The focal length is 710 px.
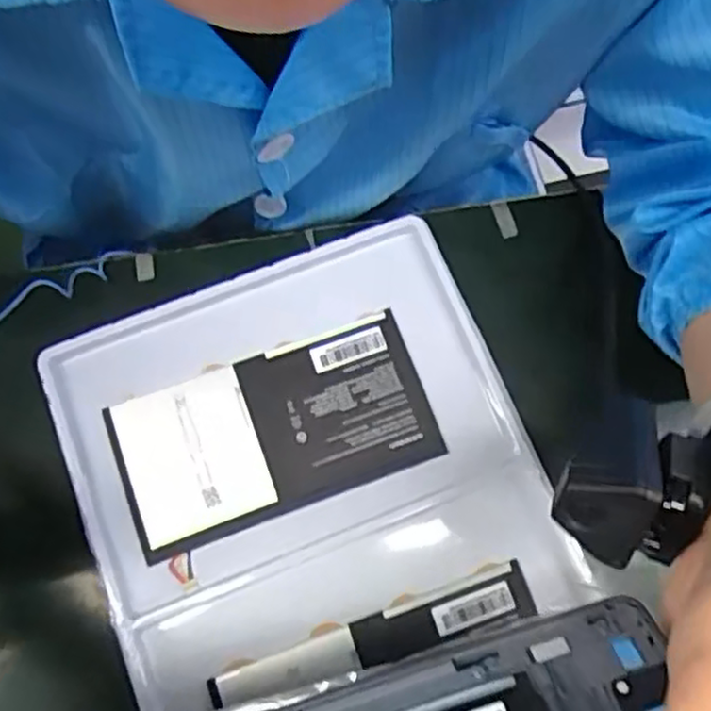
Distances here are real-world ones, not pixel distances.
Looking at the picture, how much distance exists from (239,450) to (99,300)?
0.12 m

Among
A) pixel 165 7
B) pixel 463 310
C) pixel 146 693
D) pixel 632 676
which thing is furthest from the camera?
pixel 463 310

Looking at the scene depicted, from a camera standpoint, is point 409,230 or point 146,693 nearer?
point 146,693

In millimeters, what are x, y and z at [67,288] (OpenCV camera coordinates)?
(-164, -38, 404)

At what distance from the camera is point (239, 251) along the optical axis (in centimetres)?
45.0

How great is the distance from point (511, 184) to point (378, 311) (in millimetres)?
263

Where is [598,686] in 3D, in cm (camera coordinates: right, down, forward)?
(7.2, 9.9, 21.1)

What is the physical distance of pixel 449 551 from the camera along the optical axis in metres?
0.39

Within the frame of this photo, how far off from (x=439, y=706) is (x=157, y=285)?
0.994 ft

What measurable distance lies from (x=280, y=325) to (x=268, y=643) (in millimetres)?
174

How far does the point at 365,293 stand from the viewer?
42.5 cm

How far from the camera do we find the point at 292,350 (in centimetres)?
41.7

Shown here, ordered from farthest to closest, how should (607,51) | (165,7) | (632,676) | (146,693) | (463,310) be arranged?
1. (463,310)
2. (146,693)
3. (607,51)
4. (165,7)
5. (632,676)

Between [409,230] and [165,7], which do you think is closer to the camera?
[165,7]

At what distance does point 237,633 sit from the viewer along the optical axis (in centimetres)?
37.2

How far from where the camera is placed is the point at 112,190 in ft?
1.35

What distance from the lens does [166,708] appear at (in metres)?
0.36

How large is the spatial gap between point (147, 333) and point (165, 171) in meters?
0.10

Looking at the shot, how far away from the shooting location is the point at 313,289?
0.42 m

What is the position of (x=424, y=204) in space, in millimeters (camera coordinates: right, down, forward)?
(55, -119, 560)

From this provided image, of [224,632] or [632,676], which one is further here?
[224,632]

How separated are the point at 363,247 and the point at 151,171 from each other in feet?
0.42

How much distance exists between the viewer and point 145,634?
14.38 inches
